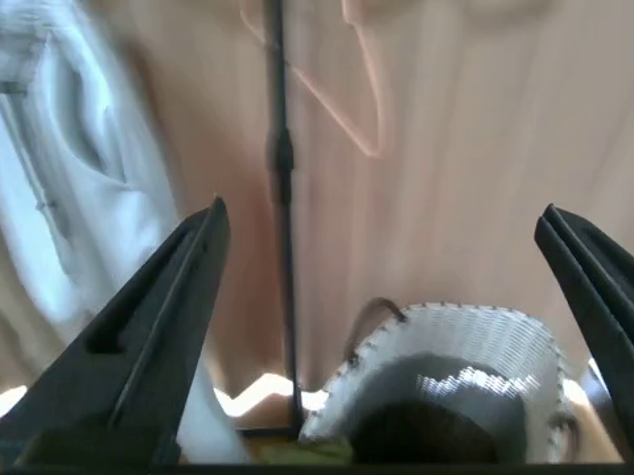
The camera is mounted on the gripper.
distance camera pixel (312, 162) 27.7 inches.
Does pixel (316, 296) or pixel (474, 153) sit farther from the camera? Pixel (316, 296).
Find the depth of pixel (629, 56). 23.9 inches.
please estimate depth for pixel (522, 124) 27.3 inches.
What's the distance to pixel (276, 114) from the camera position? 25.2 inches.
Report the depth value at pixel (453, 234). 33.4 inches.
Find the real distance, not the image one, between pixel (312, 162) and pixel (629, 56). 20.1 inches.
